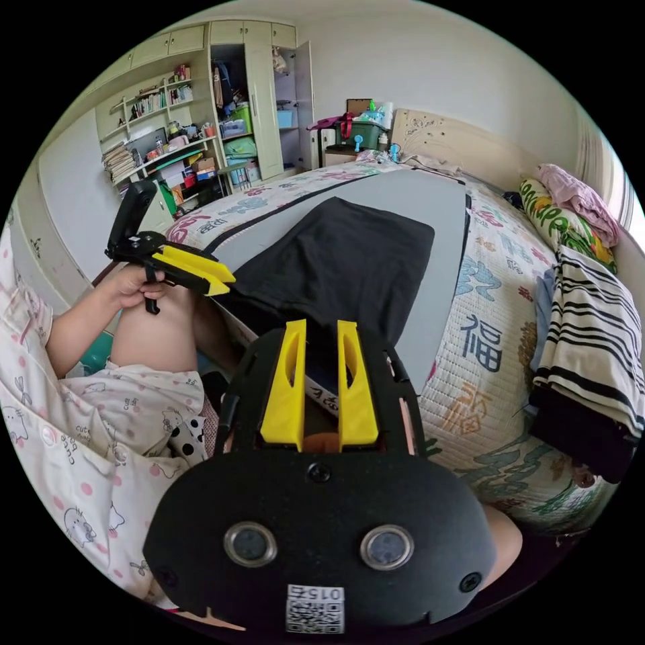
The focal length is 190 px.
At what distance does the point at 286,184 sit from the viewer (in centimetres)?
114.2

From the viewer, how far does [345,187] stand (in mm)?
966

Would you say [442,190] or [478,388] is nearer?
[478,388]

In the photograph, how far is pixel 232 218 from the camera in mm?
798

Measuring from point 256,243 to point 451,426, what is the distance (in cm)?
74.9

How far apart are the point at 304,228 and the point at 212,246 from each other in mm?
373

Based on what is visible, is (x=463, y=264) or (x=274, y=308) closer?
(x=274, y=308)

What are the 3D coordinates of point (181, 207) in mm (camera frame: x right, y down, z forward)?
(-2876, -2421, 2762)

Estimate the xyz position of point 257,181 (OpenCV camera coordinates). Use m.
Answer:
(-1.400, -3.111, 3.208)

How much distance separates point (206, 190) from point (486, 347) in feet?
14.361

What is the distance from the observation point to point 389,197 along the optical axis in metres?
0.841

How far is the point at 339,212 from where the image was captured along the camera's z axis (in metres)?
0.611

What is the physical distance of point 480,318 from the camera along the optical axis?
405mm

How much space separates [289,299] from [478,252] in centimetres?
77.1

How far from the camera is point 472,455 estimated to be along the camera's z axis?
295mm

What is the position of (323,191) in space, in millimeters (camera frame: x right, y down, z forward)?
(1, -781, 931)

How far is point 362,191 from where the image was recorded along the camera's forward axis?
35.21 inches

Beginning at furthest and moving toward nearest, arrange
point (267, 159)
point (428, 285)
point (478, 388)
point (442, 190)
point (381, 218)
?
1. point (267, 159)
2. point (442, 190)
3. point (381, 218)
4. point (428, 285)
5. point (478, 388)

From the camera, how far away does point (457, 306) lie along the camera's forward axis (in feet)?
1.411

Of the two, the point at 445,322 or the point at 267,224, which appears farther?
the point at 267,224

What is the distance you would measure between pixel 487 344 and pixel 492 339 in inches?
1.09

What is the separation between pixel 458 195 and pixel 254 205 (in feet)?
4.854

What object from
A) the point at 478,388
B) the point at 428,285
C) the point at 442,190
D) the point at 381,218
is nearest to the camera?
the point at 478,388
